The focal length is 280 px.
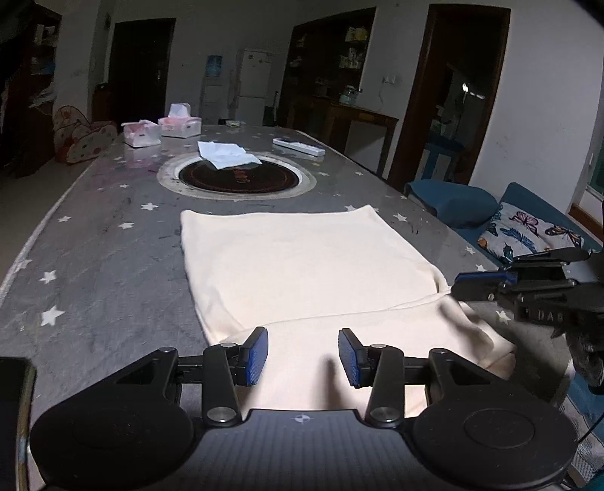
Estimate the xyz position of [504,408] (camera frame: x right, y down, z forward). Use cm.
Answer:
(5.0, 3.6, 5.0)

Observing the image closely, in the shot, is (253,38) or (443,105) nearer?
(443,105)

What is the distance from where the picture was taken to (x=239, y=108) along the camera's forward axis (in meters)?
3.912

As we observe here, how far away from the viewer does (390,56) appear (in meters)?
2.138

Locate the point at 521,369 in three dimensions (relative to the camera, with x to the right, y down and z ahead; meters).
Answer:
(0.231, 0.111, 0.215)

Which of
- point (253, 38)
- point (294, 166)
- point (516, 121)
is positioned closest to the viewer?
point (294, 166)

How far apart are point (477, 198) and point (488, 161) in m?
0.571

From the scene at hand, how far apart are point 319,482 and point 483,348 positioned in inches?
9.67

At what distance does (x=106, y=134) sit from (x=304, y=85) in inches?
118.14

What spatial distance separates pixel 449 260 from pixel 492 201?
1.412 m

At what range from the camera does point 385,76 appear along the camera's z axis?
2285mm

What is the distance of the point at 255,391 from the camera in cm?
16.0

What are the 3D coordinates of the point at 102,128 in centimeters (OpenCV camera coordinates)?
(-231.4, -157.5, 230.1)

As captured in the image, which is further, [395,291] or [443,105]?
[443,105]

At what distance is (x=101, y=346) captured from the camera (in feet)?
0.550

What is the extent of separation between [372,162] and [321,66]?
192.4 cm

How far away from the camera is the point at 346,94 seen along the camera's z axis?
2539mm

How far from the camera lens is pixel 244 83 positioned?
3675mm

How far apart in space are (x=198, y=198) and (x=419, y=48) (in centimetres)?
263.3

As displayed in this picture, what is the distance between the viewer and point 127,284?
0.741ft

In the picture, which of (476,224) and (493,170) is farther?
(493,170)

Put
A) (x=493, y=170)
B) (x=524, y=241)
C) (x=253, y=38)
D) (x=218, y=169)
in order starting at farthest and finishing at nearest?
1. (x=253, y=38)
2. (x=493, y=170)
3. (x=524, y=241)
4. (x=218, y=169)

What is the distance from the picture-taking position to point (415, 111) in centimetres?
211.5
